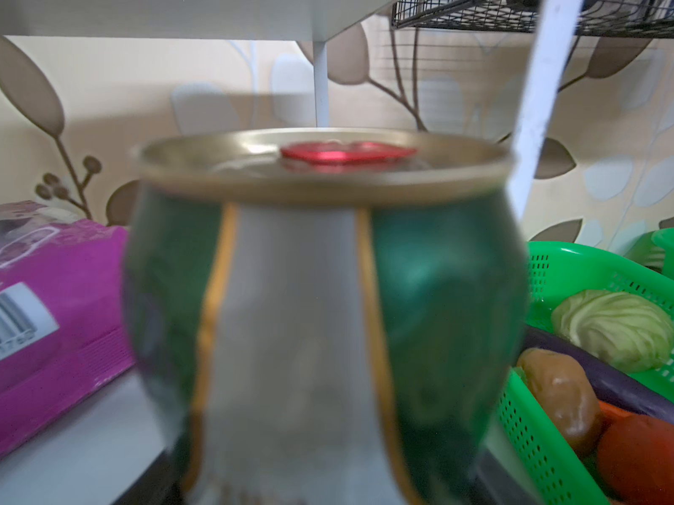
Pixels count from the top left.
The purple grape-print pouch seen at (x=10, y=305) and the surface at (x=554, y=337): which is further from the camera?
surface at (x=554, y=337)
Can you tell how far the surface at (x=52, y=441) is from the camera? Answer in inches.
4.7
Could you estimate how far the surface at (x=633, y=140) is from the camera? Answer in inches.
16.0
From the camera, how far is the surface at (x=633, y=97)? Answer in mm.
381
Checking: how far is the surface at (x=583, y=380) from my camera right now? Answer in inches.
10.4
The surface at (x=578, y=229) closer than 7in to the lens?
No
